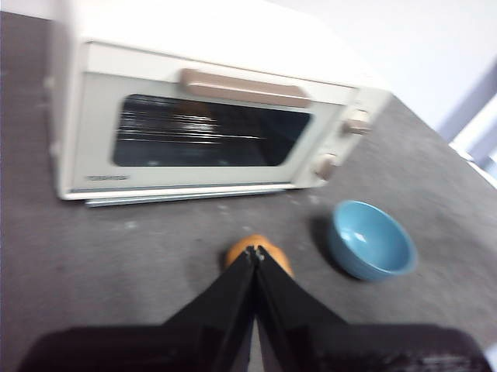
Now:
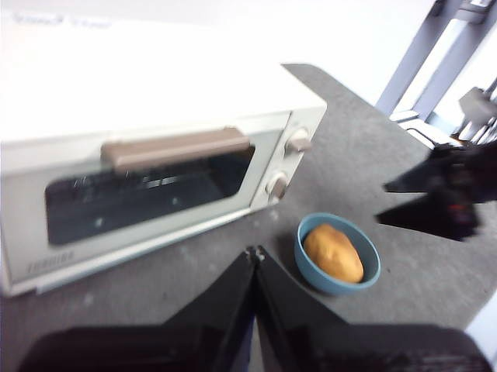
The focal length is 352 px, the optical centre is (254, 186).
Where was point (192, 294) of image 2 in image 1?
[223, 246]
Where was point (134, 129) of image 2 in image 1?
[210, 60]
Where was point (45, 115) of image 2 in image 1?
[138, 29]
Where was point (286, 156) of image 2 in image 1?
[340, 136]
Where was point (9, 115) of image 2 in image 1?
[108, 22]
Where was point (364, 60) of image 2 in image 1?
[429, 85]
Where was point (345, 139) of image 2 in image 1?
[396, 150]
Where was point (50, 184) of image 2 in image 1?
[127, 96]
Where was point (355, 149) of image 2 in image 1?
[405, 161]
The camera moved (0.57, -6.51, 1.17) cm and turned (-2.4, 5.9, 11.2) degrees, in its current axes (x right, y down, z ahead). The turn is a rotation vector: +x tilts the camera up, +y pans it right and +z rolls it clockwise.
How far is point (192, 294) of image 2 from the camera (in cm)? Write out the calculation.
Match in image 1: (223, 246)
Lens distortion: small
With the camera's turn undone = (223, 246) rotated by (2.4, -5.9, -11.2) degrees = (198, 240)
Disparity in y = 240 - 294 = -54 px
Pixels from centre = 240 - 186 = 54 px
Depth = (focal length * move down - pixels from centre * move ahead) / disparity = (352 * (-6.51) - 54 * 1.17) / (-54) = (-2291.52 - 63.18) / (-54) = -2354.7 / (-54) = 43.6 cm
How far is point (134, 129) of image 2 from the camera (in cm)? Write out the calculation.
Match in image 1: (210, 60)
Lens distortion: small
With the camera's turn undone = (210, 60) rotated by (2.4, -5.9, -11.2) degrees = (146, 55)
Disparity in y = 55 - 129 = -74 px
Pixels from centre = 55 - 186 = -131 px
Depth = (focal length * move down - pixels from centre * move ahead) / disparity = (352 * (-6.51) - (-131) * 1.17) / (-74) = (-2291.52 - (-153.27)) / (-74) = -2138.25 / (-74) = 28.9 cm
